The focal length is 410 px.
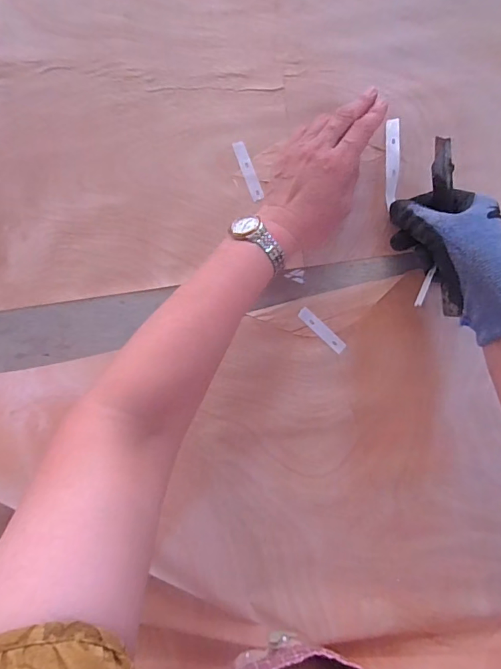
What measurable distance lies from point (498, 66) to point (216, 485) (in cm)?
52.0

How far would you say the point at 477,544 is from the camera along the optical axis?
0.426m

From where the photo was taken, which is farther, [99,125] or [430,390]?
[99,125]

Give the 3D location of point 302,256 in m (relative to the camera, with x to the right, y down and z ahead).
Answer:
(0.056, -0.084, 0.443)

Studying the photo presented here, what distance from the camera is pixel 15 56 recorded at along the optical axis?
491 millimetres

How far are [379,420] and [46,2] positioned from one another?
60.4 centimetres

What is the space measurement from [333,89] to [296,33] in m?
0.075

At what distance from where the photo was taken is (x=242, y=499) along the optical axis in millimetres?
451

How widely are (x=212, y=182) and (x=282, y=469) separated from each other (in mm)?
323

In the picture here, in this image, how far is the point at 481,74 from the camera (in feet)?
1.375

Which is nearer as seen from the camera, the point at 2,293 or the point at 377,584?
the point at 377,584

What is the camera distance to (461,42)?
1.382 ft

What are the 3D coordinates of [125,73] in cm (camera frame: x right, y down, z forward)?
(-14.4, -29.9, 47.5)

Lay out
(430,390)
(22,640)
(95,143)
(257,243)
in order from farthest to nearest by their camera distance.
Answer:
(95,143)
(430,390)
(257,243)
(22,640)

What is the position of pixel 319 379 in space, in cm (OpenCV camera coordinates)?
(7.4, 4.8, 44.4)

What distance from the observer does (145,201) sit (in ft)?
1.521

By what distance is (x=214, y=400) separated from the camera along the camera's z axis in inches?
17.95

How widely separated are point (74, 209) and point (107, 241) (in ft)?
0.182

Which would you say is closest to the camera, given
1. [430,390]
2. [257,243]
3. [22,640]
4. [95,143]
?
[22,640]

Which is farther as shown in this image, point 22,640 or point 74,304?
point 74,304

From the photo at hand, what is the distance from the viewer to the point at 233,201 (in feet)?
1.484

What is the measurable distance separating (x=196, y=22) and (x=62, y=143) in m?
0.203

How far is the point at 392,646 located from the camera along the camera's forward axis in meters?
0.427
